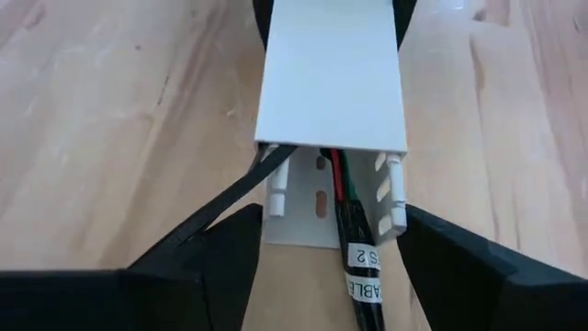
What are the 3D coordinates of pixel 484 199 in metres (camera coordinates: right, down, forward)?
(0.109, 0.017, 0.172)

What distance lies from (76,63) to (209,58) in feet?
0.251

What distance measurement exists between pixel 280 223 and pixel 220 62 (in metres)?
0.115

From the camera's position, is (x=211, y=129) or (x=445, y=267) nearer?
(x=445, y=267)

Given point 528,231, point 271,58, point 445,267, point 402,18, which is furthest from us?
point 528,231

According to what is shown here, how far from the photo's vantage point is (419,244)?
0.089m

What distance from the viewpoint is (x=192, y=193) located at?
0.507 feet

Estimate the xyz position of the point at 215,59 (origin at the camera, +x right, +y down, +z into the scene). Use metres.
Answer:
(-0.054, -0.073, 0.196)

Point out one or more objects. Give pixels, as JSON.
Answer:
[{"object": "cables", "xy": [354, 244]}]

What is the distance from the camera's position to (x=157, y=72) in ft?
0.600

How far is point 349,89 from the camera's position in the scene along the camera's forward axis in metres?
0.105

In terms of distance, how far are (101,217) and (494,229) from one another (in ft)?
0.673

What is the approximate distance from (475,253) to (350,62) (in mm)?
76

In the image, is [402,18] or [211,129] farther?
[211,129]

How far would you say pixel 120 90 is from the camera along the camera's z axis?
6.80 inches

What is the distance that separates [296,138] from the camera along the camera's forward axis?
96mm

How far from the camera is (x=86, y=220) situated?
0.140 metres

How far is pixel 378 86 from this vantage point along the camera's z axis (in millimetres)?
106
